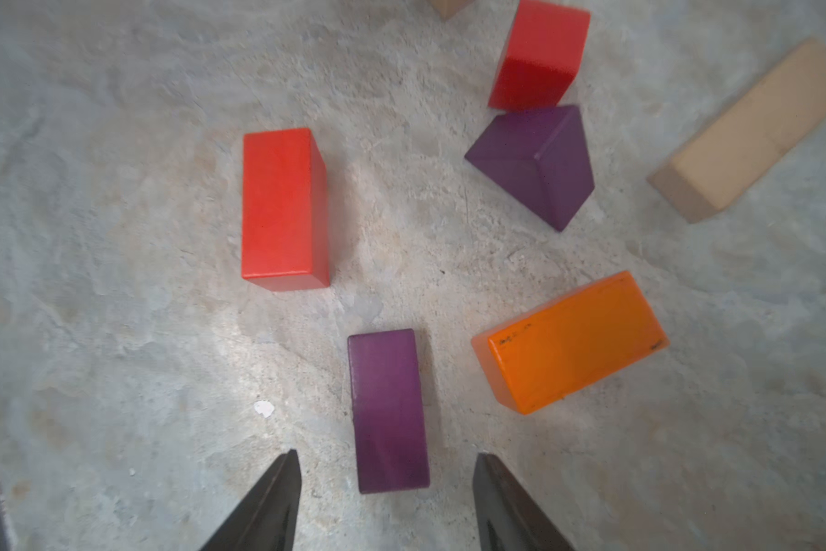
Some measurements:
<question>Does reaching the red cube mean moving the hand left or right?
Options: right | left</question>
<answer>right</answer>
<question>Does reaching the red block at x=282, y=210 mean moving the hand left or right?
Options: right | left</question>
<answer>left</answer>
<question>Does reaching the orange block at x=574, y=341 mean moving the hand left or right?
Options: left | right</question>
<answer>right</answer>
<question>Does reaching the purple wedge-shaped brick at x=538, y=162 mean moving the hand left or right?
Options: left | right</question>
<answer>right</answer>
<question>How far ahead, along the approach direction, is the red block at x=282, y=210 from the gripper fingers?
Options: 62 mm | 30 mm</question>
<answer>62 mm</answer>
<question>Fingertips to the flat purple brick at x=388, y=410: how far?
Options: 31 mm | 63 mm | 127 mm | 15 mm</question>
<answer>31 mm</answer>
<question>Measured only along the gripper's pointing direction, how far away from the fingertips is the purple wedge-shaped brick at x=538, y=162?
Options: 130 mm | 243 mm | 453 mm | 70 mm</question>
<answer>70 mm</answer>
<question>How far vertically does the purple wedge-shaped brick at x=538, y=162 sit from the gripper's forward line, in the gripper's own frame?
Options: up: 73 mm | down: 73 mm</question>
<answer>up: 73 mm</answer>
